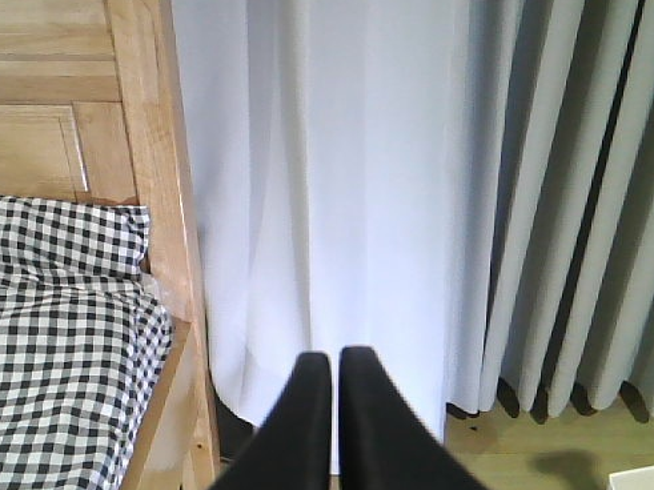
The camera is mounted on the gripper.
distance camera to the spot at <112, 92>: 83.6 centimeters
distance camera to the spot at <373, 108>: 94.7 centimeters
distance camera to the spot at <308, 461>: 8.2 centimeters
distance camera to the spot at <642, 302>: 123.6 centimeters
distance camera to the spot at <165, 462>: 86.9 centimeters
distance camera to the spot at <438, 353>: 110.2 centimeters
